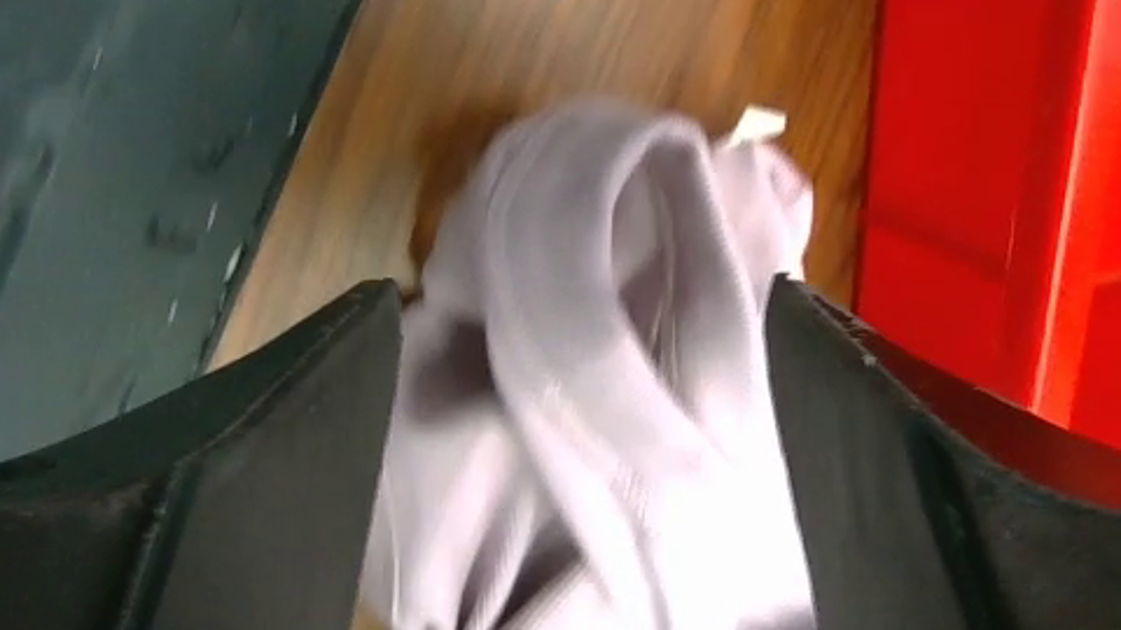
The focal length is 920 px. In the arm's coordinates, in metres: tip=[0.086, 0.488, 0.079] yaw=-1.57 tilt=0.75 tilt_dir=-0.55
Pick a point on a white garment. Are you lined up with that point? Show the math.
White garment: at (587, 551)
Spot straight below the gripper: (514, 246)
Error right in the image ~ 0.015 m
Error up in the image ~ -0.073 m
Image right, in the arm's axes = (cos(yaw), sin(yaw)) = (cos(-1.57), sin(-1.57)) = (0.001, -1.000)
Image up, in the arm's axes = (-sin(yaw), cos(yaw)) = (1.000, 0.001)
Move = error right * image right + error up * image up = 0.015 * (0.001, -1.000) + (-0.073) * (1.000, 0.001) = (-0.073, -0.015) m
Goal = tip + move = (0.086, 0.488) + (-0.073, -0.015) = (0.013, 0.473) m
Length of the move = sqrt((-0.073)**2 + (-0.015)**2) = 0.075 m
Lined up (within 0.02 m)? 0.075 >= 0.02, so no
